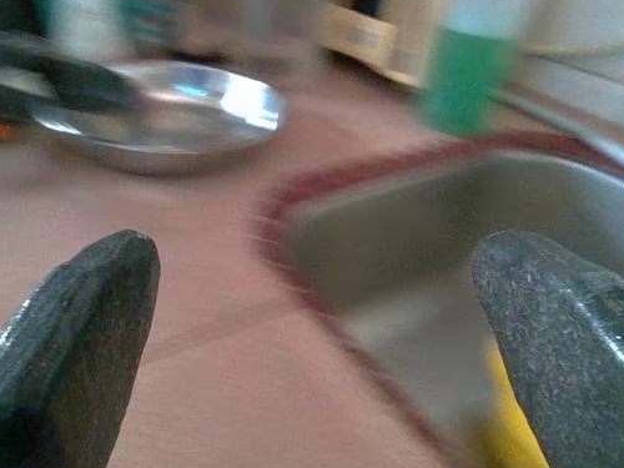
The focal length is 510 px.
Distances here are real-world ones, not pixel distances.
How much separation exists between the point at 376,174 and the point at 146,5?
266 millimetres

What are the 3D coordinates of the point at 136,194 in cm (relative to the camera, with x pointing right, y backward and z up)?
(-10.4, -29.0, 2.4)

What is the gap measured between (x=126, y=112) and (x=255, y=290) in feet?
0.63

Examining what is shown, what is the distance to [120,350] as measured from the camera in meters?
0.08

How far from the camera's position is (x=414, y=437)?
0.19 metres

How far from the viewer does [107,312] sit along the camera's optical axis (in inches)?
2.86

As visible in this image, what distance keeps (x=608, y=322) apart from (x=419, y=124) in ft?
1.24

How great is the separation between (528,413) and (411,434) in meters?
0.11

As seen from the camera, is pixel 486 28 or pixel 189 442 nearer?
pixel 189 442

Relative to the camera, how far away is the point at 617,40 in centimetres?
46.0

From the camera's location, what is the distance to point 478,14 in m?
0.37

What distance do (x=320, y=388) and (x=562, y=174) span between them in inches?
12.86

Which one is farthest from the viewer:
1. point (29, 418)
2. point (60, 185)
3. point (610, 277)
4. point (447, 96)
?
point (447, 96)

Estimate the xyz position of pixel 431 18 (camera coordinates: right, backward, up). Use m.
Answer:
(0.095, -0.402, 0.174)

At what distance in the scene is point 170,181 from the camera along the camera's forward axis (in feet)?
1.00

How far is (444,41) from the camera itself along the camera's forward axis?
38.8cm

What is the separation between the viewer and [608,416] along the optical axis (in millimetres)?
67

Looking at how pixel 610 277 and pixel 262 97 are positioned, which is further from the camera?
pixel 262 97

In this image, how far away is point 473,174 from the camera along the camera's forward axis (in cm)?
42.4

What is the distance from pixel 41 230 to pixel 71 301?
8.42 inches

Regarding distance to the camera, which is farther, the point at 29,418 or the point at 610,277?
the point at 610,277

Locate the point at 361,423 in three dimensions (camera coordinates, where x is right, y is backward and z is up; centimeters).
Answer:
(1.8, -18.8, -6.9)

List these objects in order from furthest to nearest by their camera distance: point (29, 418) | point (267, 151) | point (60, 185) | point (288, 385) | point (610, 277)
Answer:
1. point (267, 151)
2. point (60, 185)
3. point (288, 385)
4. point (610, 277)
5. point (29, 418)
